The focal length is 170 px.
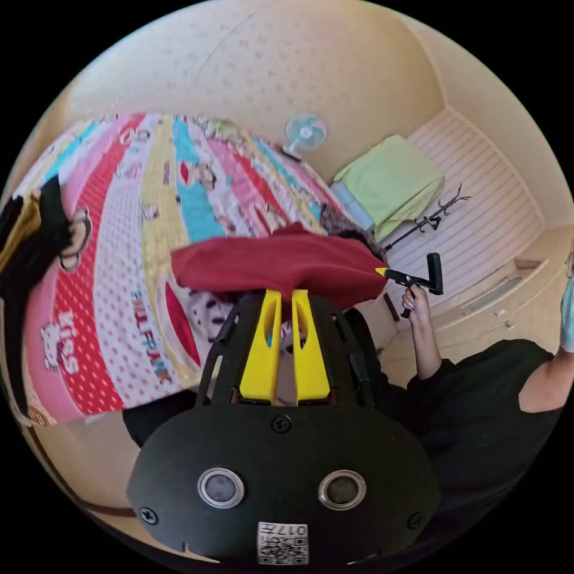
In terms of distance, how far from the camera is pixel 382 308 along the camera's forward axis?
2647 mm

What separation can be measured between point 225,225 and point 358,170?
2516 mm

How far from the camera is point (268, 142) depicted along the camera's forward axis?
4.413ft

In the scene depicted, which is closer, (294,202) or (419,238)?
(294,202)

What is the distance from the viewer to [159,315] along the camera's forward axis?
27.8 cm

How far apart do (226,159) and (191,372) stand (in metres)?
1.036

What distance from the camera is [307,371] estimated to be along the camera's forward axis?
70mm

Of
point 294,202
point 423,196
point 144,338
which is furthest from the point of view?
point 423,196

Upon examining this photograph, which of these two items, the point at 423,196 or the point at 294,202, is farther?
the point at 423,196

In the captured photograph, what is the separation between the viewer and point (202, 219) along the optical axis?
46.7 cm

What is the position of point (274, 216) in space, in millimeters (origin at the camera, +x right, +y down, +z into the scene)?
(-61, -334, 693)

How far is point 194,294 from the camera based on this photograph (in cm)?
34.4

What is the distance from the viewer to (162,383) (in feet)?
0.769

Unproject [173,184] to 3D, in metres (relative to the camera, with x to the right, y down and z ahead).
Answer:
(-0.421, -0.394, 0.451)

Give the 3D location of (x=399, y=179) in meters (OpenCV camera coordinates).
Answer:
(1.520, -1.560, 1.702)

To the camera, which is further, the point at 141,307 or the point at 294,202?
the point at 294,202

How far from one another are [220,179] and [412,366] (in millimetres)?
1788

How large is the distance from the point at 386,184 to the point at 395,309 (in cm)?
210.3

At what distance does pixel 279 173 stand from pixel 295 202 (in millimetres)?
376

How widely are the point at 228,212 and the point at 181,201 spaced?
178 mm

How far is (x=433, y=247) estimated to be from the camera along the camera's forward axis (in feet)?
6.419

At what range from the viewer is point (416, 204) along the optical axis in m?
1.740

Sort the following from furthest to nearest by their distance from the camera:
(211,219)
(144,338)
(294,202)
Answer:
(294,202) > (211,219) > (144,338)
